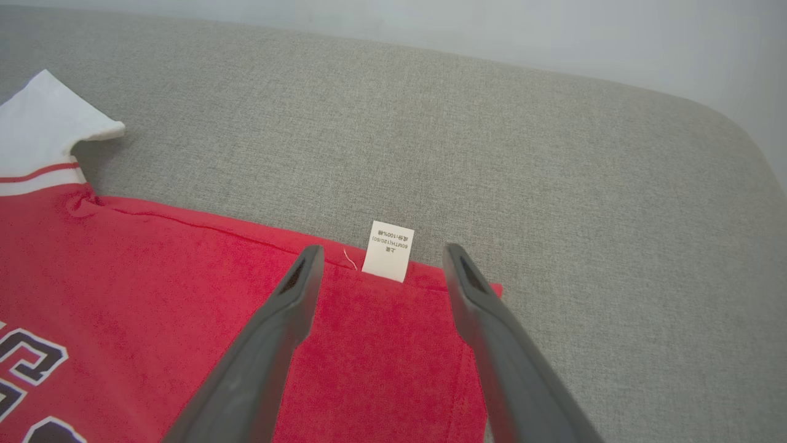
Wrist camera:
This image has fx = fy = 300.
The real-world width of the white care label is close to 1.0 in.
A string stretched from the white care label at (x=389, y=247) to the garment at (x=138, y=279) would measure 5.7 in.
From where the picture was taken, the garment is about 6.6 in away.
